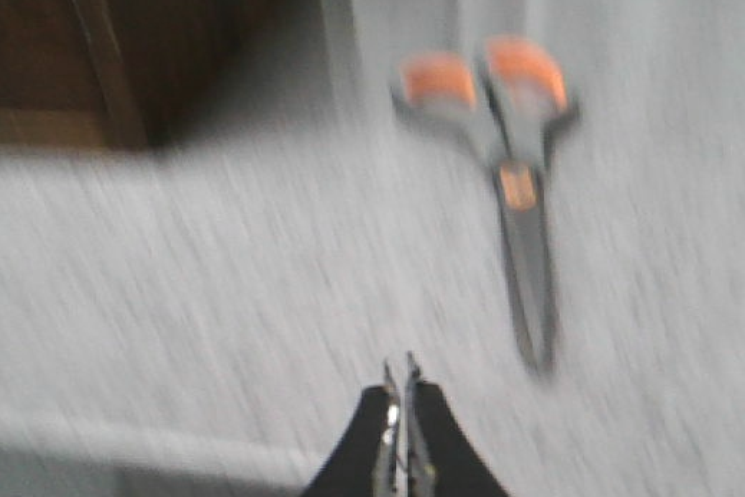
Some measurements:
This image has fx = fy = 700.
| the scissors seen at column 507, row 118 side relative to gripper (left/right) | right |
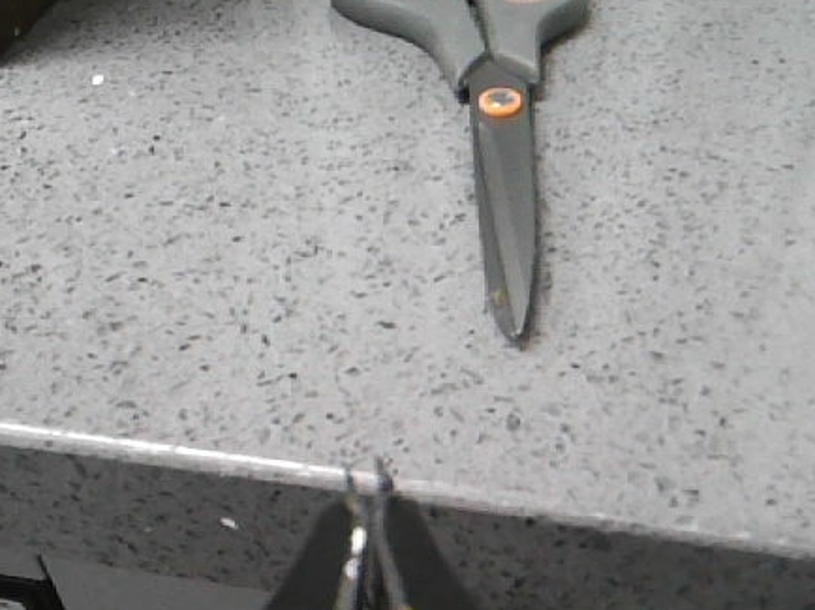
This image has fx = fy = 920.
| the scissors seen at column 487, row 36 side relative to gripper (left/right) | right |
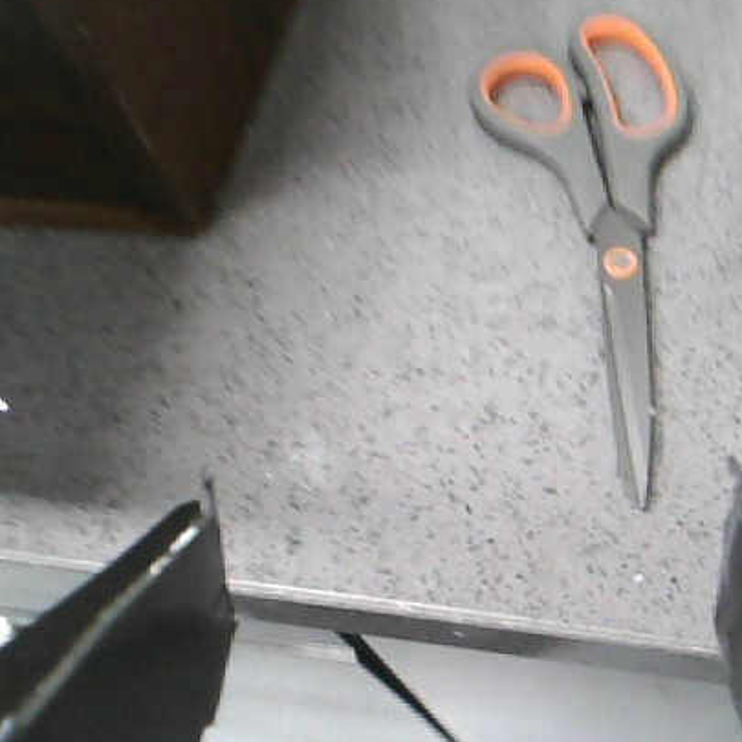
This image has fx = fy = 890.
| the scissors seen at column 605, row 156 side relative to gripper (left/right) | right |
